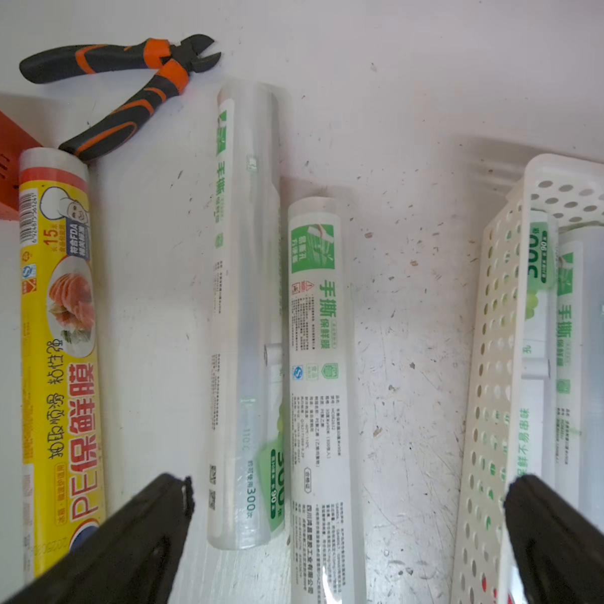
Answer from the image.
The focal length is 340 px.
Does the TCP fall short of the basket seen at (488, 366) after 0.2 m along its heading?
no

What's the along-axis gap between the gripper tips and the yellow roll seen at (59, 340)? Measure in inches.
4.9 in

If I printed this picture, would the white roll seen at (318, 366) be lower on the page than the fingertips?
no

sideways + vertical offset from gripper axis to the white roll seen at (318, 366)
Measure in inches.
left 0.8 in, then down 1.8 in

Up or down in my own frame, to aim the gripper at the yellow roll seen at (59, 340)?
down

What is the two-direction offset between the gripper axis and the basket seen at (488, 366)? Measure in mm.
right 100 mm, then down 59 mm

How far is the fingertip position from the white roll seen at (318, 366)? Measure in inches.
4.9 in

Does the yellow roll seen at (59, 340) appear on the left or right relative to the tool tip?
left

